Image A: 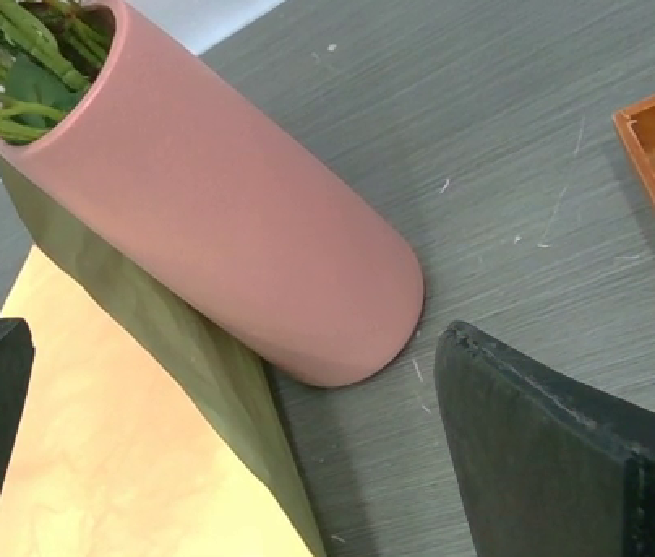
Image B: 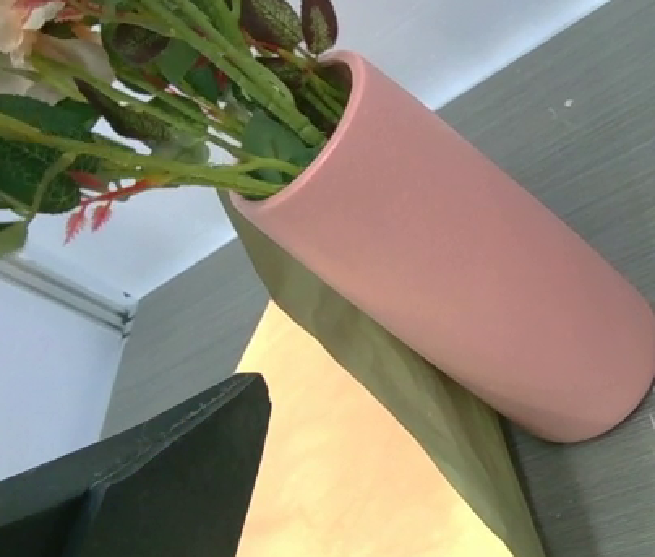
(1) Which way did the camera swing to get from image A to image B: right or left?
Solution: left
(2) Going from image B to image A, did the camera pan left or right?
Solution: right
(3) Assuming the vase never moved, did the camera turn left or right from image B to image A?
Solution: right
